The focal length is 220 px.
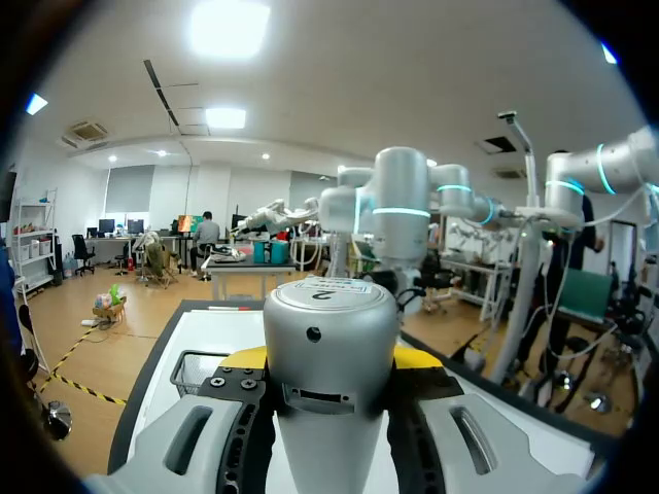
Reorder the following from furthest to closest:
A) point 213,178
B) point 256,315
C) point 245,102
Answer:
point 213,178
point 245,102
point 256,315

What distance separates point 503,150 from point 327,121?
112.61 inches

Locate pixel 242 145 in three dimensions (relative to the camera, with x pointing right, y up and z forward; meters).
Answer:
(-1.720, 2.037, 3.436)

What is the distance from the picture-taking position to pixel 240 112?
235.5 cm

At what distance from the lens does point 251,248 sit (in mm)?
1827

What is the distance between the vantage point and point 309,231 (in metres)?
4.807

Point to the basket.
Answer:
[201, 372]

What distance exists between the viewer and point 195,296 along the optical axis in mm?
2648

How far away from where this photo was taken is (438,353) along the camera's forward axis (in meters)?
0.469

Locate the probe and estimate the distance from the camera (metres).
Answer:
[332,382], 0.066 metres

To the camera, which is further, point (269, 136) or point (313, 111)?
point (269, 136)

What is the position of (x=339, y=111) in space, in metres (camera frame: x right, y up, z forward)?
(0.059, 1.939, 2.494)

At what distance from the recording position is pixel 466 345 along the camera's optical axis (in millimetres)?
996

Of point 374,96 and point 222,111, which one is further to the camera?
point 222,111

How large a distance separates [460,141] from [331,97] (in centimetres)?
209.0

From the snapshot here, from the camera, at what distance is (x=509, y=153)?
2.448 meters

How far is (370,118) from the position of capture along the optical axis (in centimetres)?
260.7

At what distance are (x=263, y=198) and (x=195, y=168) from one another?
6.152ft

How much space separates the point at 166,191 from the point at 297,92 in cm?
386.3
